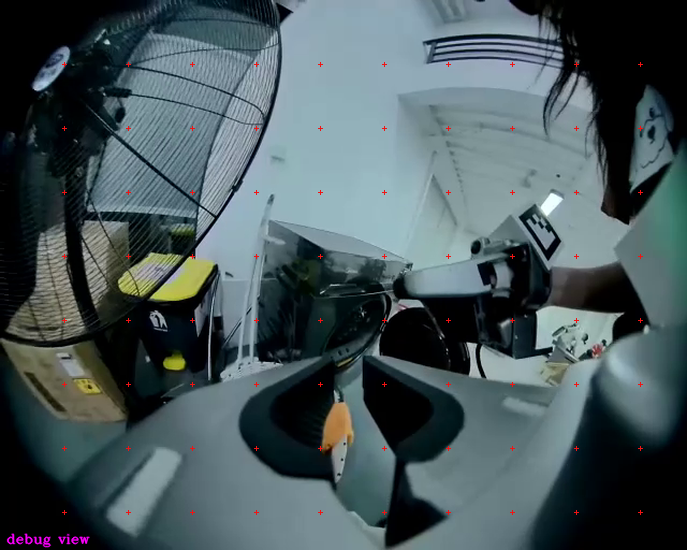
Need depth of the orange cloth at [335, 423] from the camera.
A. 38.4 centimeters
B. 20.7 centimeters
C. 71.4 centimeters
A.
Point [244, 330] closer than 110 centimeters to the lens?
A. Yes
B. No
A.
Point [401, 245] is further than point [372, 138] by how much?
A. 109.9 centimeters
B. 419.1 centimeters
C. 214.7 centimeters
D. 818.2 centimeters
A.
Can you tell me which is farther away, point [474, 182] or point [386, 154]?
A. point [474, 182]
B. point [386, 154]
A.
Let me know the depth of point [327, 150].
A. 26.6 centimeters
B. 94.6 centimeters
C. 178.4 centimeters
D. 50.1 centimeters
B.
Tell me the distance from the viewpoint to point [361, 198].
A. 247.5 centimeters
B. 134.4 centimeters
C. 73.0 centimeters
B.
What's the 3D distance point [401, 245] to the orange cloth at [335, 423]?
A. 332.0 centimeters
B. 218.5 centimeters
B.
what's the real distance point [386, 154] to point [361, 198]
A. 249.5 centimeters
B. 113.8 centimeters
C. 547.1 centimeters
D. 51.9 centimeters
D.
